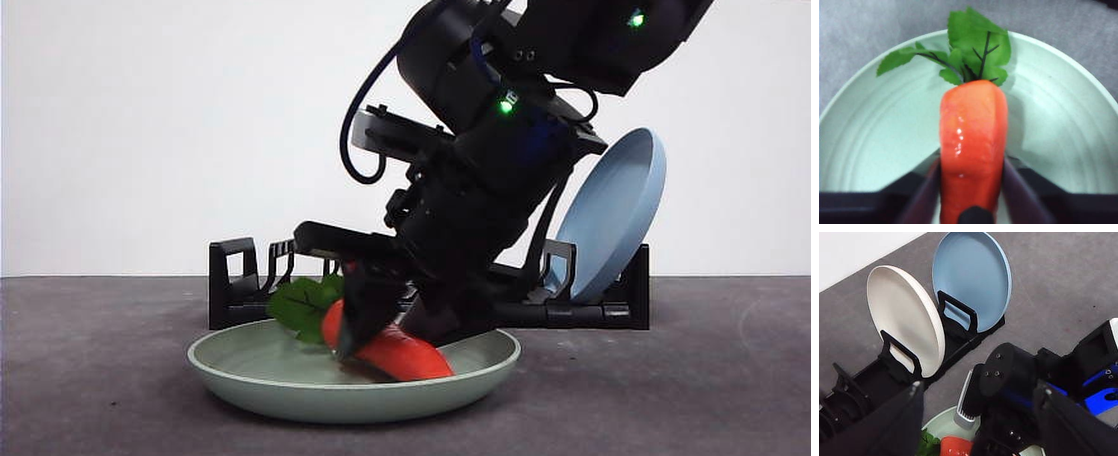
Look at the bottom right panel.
what in-plane offset gets the end effector aligned with the carrot at (957, 451) in the wrist cam view
In centimetres, please. Left 3.3cm, down 26.3cm
In the direction the gripper is pointing, how far off is the carrot at (957, 451)? In centimetres, please. 26.9cm
